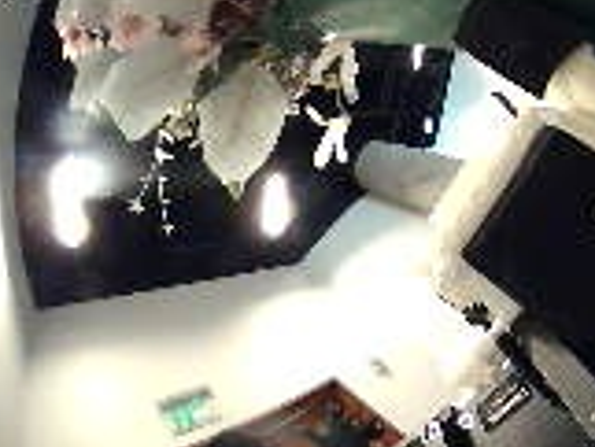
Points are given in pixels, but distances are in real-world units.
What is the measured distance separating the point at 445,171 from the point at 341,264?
136.0 cm

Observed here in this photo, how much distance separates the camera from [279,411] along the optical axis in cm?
144.6

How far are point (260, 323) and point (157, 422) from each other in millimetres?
1071

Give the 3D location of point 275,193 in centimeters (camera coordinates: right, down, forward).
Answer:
(-20.9, -27.2, 260.8)

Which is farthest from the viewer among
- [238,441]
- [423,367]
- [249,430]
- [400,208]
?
[400,208]

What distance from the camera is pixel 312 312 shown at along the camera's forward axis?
2340mm

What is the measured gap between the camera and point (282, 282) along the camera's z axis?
2.706 meters

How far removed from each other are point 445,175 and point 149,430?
2867mm

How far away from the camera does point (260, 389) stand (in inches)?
63.69

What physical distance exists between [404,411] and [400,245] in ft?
5.028

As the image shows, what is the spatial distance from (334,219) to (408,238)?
3.381 feet

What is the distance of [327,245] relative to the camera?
305.6 cm

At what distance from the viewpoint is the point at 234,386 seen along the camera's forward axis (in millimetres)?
1615

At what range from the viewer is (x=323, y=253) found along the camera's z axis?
9.884 feet

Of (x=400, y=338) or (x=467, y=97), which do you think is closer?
(x=400, y=338)

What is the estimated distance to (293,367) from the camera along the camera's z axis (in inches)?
70.84

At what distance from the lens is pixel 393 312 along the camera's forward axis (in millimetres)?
2182

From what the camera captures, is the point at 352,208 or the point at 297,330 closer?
the point at 297,330

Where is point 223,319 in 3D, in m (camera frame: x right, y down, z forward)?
(-0.609, 0.751, 2.168)

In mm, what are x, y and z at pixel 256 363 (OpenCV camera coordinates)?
(-310, 954, 1807)

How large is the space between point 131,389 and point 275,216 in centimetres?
182.7

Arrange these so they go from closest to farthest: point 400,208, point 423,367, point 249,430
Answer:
point 249,430
point 423,367
point 400,208

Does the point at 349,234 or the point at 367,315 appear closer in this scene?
the point at 367,315
